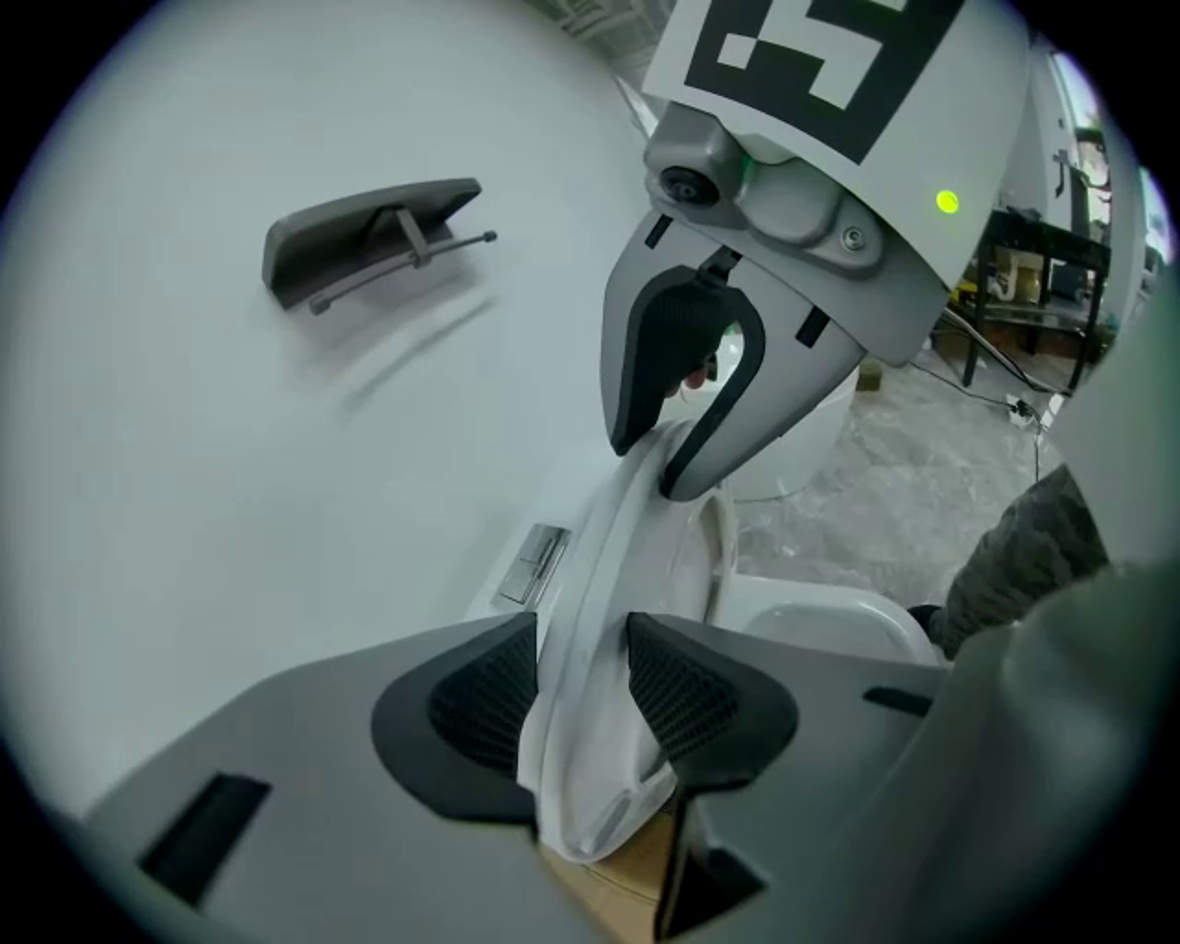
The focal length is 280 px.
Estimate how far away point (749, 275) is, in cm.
7.1
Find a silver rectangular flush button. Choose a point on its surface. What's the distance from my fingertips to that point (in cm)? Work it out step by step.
Where the fingertips would meet: pixel (608, 602), depth ≈ 11.0 cm
Silver rectangular flush button: pixel (535, 565), depth ≈ 23.4 cm
Ahead = object depth - fingertip depth = 23.4 - 11.0 = 12.4 cm
Right of the fingertips ≈ -5.5 cm
Down from the fingertips ≈ 2.6 cm
Total distance = √(ahead² + right² + down²) = √(12.4² + (-5.5)² + 2.6²) = 13.8 cm
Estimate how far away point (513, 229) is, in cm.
43.7
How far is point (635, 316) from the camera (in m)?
0.109
